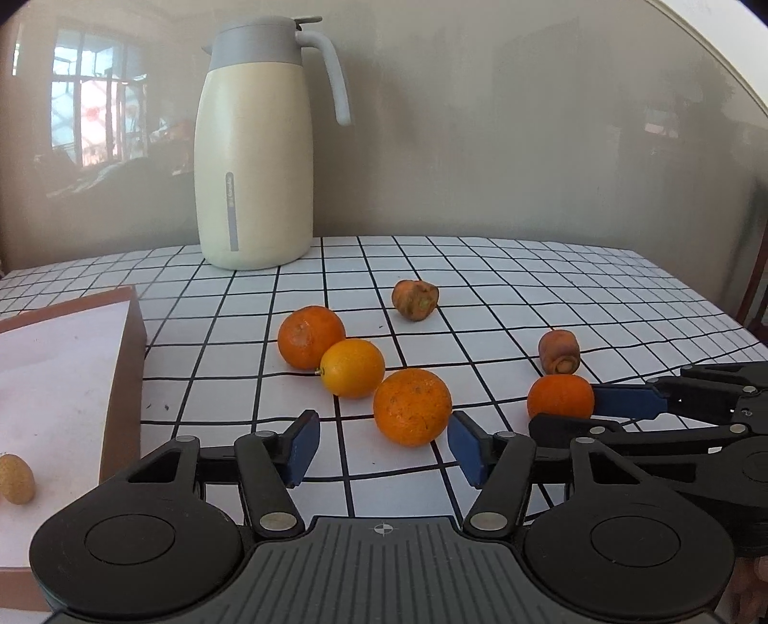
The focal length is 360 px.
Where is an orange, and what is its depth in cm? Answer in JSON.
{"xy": [412, 402], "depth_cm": 16.6}
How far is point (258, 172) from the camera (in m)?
0.302
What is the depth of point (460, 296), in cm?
33.0
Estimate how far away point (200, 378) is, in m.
0.210
